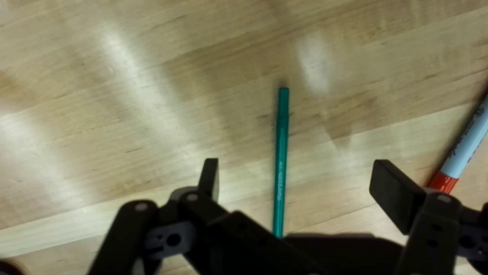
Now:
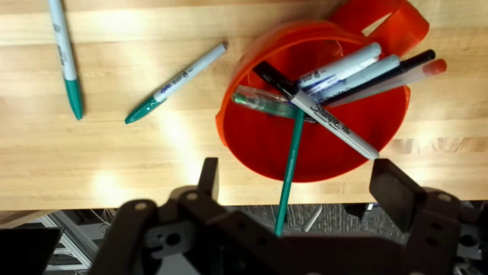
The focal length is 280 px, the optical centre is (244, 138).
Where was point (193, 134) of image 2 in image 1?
out of view
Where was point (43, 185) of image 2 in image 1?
out of view
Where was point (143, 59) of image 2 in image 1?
out of view
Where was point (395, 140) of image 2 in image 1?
out of view
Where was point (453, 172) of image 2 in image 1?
out of view
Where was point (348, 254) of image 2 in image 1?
on the gripper
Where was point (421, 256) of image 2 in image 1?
on the gripper
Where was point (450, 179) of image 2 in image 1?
out of view
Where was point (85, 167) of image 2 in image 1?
out of view
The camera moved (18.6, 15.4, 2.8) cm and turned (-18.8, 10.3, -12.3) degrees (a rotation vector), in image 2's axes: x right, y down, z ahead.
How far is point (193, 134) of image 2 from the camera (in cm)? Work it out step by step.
Same point in image 1: out of view, so can't triangulate
Depth ≈ 33.3 cm
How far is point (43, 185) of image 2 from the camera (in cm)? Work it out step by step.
Same point in image 1: out of view, so can't triangulate
Depth ≈ 39.0 cm
